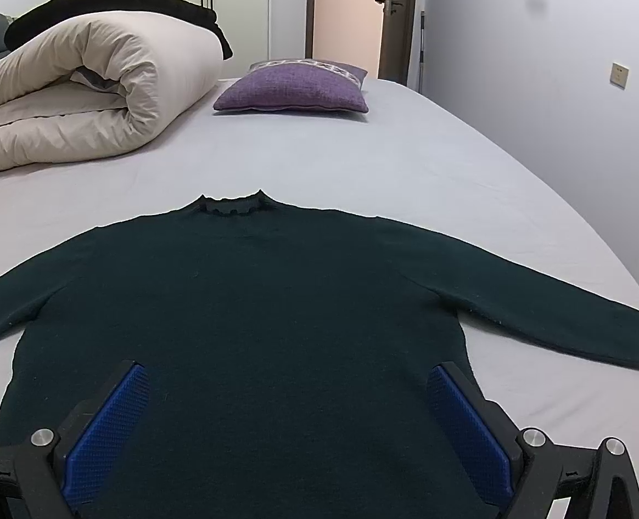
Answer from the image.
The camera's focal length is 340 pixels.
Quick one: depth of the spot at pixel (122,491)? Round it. Looks like 19 centimeters.
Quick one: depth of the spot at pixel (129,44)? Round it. Looks like 57 centimeters.
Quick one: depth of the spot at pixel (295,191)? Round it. Looks like 57 centimeters.
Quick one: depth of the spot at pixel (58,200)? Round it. Looks like 53 centimeters.
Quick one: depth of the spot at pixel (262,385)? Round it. Looks like 29 centimeters.
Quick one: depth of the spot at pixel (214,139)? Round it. Looks like 76 centimeters.
